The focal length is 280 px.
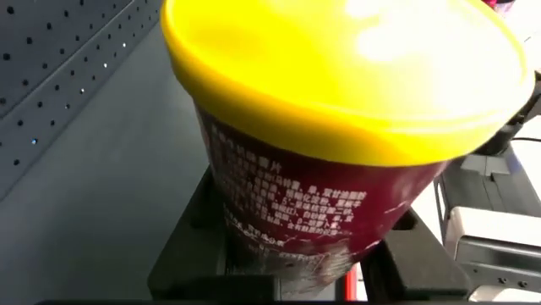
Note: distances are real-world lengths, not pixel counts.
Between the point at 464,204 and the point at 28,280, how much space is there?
0.54 meters

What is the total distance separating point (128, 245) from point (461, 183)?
49.3 centimetres

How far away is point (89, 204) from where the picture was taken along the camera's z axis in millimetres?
235

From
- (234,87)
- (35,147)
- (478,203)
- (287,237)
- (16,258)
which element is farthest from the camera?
(478,203)

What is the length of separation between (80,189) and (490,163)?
23.14 inches

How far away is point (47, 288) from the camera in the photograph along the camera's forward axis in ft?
0.64

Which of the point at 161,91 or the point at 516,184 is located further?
the point at 516,184

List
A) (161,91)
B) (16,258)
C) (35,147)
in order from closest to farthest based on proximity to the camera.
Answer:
1. (16,258)
2. (35,147)
3. (161,91)

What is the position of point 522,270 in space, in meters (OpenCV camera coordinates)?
(0.350, 0.153, 0.378)

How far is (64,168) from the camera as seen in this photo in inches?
10.07

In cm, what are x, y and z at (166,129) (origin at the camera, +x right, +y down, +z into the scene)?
(-10.8, -3.1, 29.4)

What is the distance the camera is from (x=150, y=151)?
0.28m

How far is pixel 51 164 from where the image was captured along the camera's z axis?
0.842 feet

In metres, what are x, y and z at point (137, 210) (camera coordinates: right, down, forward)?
(-0.111, 0.044, 0.235)

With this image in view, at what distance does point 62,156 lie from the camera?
264 mm

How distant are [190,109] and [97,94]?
0.370 ft

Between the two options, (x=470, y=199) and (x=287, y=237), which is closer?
(x=287, y=237)

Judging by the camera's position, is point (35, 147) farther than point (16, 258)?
Yes

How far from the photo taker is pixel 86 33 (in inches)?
11.85

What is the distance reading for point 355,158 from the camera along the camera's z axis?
0.130 feet

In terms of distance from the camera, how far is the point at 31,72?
245 mm

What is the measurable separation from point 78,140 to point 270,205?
295mm

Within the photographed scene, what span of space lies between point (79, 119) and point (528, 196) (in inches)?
25.06
